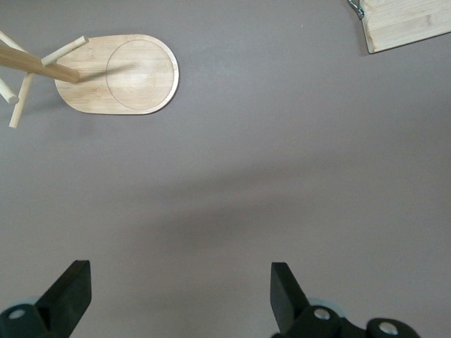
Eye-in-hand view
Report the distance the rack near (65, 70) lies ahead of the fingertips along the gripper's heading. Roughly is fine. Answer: 33 centimetres
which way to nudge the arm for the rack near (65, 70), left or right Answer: Left
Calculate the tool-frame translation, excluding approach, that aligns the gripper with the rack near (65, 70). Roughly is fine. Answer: 21 centimetres to the left, 16 centimetres up
